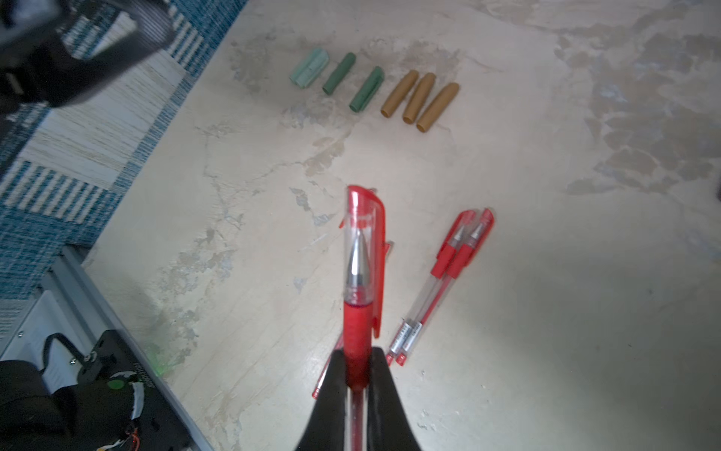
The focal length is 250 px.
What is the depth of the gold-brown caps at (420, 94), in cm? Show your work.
Real size ≈ 6.1 cm
Edge pixels: (406, 123), (431, 73)
Apparent size = sqrt((431 - 406)^2 + (123 - 73)^2) = 56 px
Depth = focal length * real size / apparent size = 250 * 6.1 / 56 = 27.2 cm
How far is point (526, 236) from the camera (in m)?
0.220
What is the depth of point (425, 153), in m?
0.272
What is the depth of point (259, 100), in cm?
38.2
